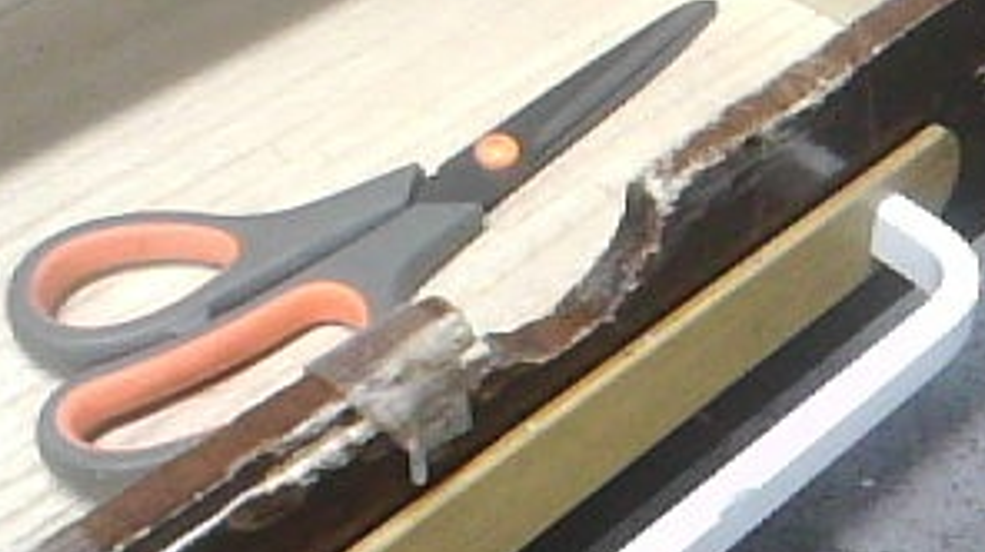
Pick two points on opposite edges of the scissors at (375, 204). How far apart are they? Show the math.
True size ~ 16.8 cm
Edges: (63, 372), (700, 32)
Size in the image = sqrt((700 - 63)**2 + (372 - 32)**2) = 722 px
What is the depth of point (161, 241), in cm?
34.7
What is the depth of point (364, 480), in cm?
24.1
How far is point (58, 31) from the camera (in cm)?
40.7
